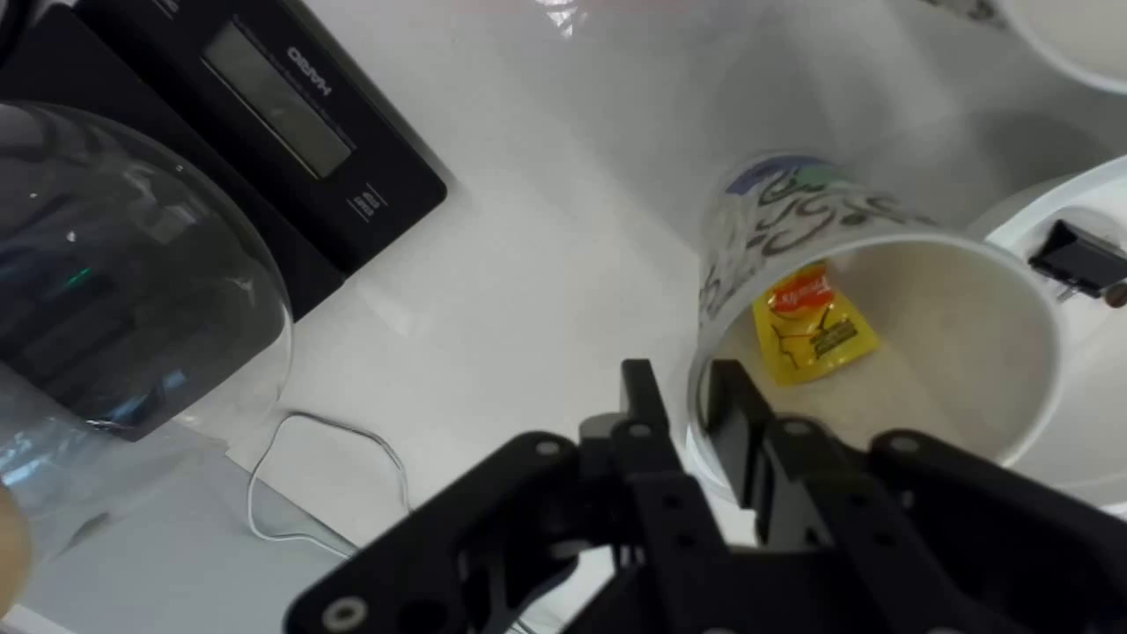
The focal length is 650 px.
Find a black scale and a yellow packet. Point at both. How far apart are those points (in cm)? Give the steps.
Black scale: at (351, 176), depth ≈ 23.1 cm
Yellow packet: at (814, 330), depth ≈ 21.6 cm
Offset across the image ≈ 16.9 cm
Depth offset = 23.1 - 21.6 = 1.5 cm
Straight-line distance = sqrt(offset across the image^2 + depth offset^2) = sqrt(16.9^2 + 1.5^2) = 17.0 cm
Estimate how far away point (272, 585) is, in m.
0.31
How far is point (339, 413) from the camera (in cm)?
30.5
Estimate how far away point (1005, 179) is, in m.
0.24
